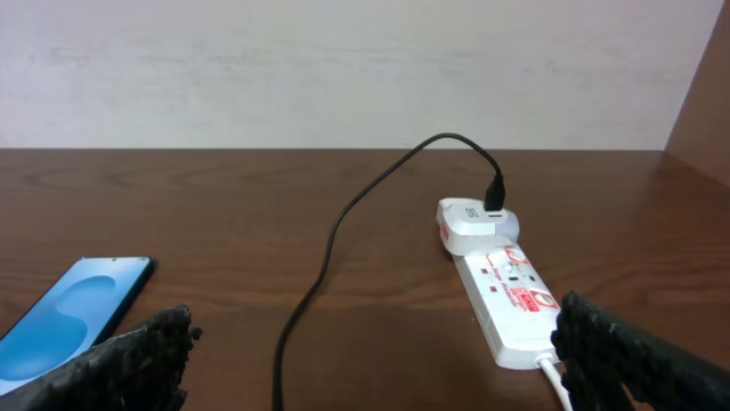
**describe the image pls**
A wrist or gripper camera view of a wooden surface with a phone at the left, a black cable curving across the middle and plugged into a white adapter on a white power strip, and dark gripper fingers at the lower edges.

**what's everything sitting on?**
A brown wood-grain surface, with a pale wall behind it.

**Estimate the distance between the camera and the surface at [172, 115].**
571 millimeters

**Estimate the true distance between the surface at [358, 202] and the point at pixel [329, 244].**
105 millimeters

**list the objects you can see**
phone, black cable, white adapter, white power strip, gripper fingers

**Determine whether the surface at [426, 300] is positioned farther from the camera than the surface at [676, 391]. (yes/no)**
yes

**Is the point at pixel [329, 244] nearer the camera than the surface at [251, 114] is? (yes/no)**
yes

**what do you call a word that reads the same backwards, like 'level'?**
It's called a palindrome.

